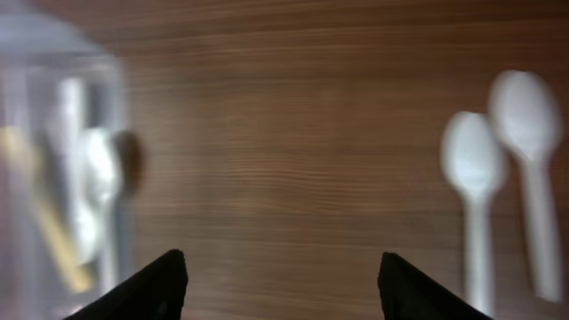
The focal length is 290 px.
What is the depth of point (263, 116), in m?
0.236
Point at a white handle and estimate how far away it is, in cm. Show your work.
Pixel: (544, 244)
Opposite edges: (532, 162), (551, 300)
Apparent span = √((551 − 532)² + (300 − 162)²) = 139 px
Physical span ≈ 10.2 cm
Distance from the camera = focal length × physical span / apparent span = 290 × 10.2 / 139 = 21.3 cm
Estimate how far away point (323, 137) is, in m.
0.230
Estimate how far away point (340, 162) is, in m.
0.228
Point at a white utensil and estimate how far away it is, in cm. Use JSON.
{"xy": [524, 112], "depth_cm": 20.8}
